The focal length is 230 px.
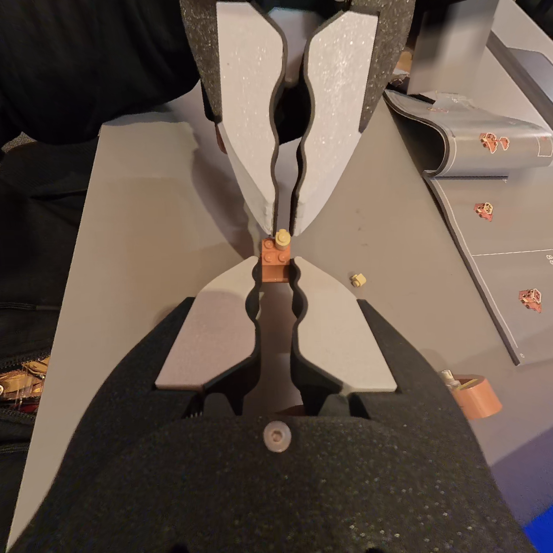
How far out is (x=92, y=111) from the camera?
207 millimetres

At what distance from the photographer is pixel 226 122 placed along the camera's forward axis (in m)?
0.102

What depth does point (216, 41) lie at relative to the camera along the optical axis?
0.307 feet

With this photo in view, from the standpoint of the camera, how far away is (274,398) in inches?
5.86

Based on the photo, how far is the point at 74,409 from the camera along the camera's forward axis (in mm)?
131

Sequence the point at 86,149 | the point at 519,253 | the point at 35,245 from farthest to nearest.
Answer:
the point at 86,149, the point at 519,253, the point at 35,245

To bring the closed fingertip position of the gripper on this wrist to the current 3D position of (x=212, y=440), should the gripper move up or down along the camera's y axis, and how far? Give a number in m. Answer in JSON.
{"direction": "down", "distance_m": 0.044}

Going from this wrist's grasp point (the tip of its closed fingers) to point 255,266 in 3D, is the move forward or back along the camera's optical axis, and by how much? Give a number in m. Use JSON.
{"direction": "back", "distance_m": 0.028}

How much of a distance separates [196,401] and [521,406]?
0.776 feet

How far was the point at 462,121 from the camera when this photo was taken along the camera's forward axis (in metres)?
0.249

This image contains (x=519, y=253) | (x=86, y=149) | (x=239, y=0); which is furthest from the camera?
(x=86, y=149)

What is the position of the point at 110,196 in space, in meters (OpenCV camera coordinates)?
(-0.133, -0.064, 0.186)

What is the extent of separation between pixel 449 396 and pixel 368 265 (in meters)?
0.145

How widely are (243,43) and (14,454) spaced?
0.252m

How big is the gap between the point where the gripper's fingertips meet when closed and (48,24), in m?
0.234

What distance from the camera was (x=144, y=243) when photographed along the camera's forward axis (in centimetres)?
17.6

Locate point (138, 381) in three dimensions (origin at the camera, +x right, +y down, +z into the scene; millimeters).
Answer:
(-38, 29, 64)

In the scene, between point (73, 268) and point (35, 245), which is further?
point (35, 245)

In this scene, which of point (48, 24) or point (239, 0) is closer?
point (239, 0)

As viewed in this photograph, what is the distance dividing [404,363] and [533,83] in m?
0.595

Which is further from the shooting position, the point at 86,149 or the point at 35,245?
the point at 86,149

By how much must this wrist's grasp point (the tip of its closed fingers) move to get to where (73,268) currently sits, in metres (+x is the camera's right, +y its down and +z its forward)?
(-0.140, 0.004, 0.017)

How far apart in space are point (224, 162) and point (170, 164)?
0.048 metres

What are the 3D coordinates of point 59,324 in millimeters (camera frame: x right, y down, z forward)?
(-137, 30, 146)

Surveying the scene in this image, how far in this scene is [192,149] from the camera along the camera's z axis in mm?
218

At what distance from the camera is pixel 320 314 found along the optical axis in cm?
8.7

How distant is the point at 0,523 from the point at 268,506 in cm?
20.6
